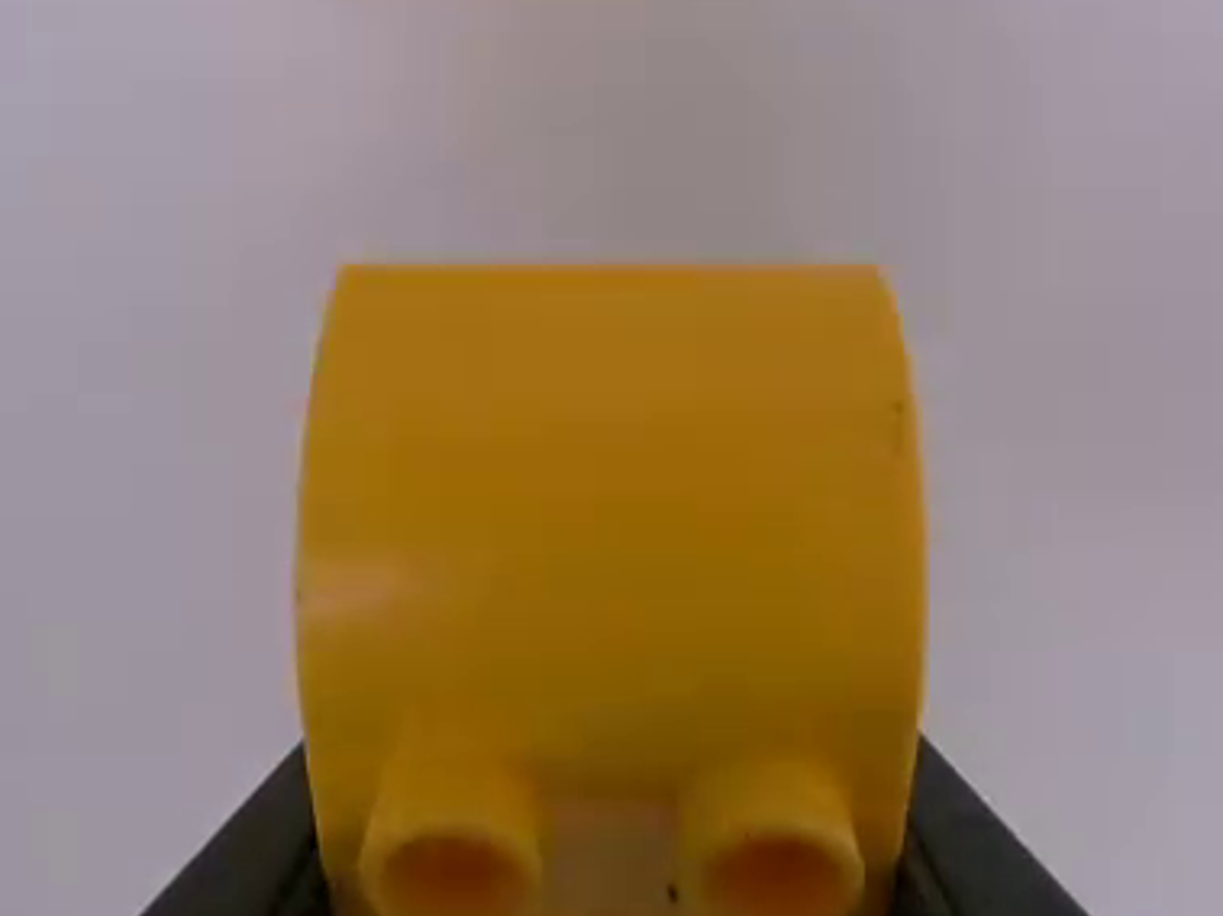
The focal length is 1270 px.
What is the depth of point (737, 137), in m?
0.167
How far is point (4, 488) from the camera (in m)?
0.179
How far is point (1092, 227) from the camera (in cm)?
17.3
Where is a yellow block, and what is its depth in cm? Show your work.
Pixel: (611, 501)
Edges: (301, 666), (921, 666)
Size in pixels = 921 - 301 = 620 px
Actual size ≈ 3.0 cm
Depth = focal length · actual size / size in pixels = 1270 · 3.0 / 620 = 6.1 cm
